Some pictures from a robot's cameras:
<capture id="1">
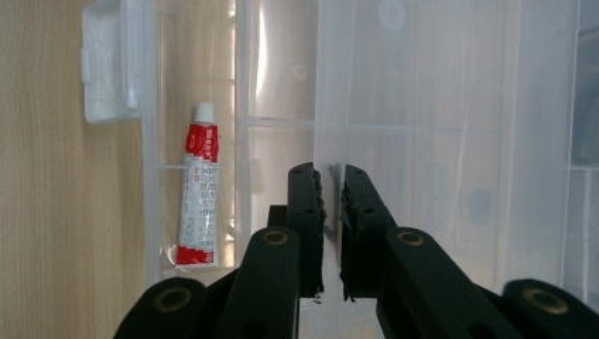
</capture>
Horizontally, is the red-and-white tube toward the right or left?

left

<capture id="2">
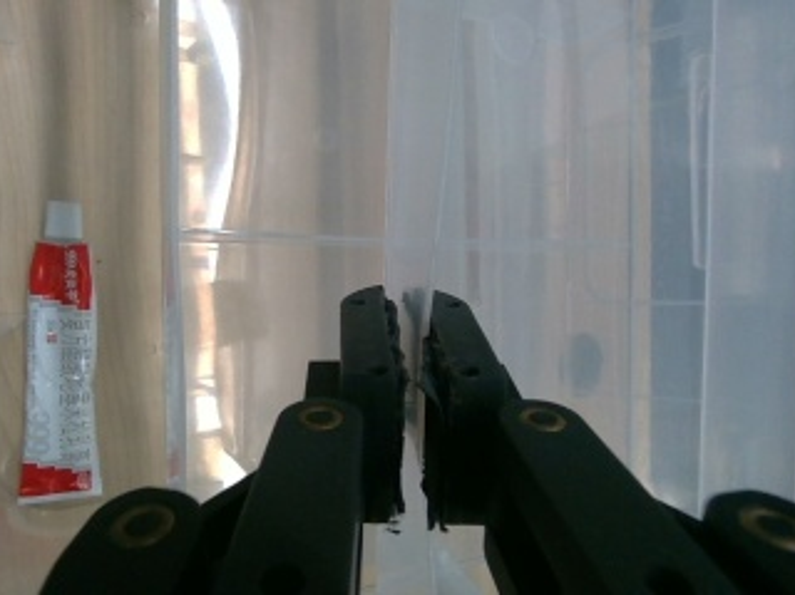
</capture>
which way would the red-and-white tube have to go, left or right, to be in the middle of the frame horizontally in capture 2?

right

